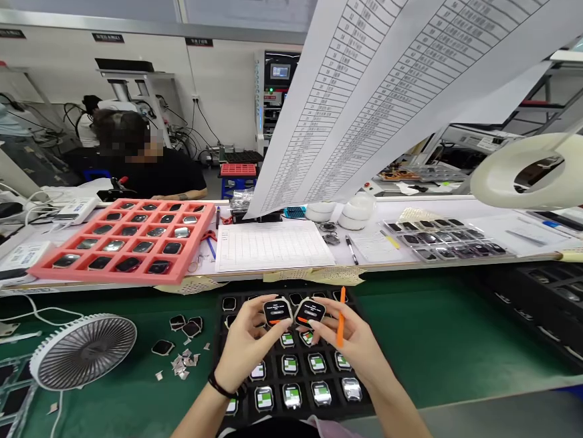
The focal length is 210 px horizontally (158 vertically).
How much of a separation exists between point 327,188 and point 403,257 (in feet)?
1.365

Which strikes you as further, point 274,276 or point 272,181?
point 274,276

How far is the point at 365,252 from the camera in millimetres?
607

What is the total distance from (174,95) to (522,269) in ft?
11.218

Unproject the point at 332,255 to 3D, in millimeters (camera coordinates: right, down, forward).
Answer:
(109, 130, 576)

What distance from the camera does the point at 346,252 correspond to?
1.956 feet

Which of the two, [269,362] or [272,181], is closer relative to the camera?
[272,181]

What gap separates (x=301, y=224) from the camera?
693 mm

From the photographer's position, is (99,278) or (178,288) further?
(178,288)

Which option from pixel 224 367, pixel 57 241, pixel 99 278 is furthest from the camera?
pixel 57 241

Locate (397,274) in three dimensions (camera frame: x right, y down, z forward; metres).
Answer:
(0.363, 0.254, 0.761)

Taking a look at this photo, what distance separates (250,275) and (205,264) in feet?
0.378

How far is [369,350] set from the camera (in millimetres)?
251

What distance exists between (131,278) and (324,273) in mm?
451

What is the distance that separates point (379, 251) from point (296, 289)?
314 mm

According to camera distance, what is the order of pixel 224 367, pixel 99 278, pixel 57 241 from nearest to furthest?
pixel 224 367
pixel 99 278
pixel 57 241

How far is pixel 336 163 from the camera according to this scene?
293 mm

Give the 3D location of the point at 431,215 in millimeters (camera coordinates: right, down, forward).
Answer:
(496, -12, 820)

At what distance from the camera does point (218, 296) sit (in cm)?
63.1

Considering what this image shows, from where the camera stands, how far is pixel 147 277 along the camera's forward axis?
420 mm

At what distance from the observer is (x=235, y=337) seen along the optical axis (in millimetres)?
250

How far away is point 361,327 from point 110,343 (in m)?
0.540

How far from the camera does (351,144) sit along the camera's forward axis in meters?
0.271
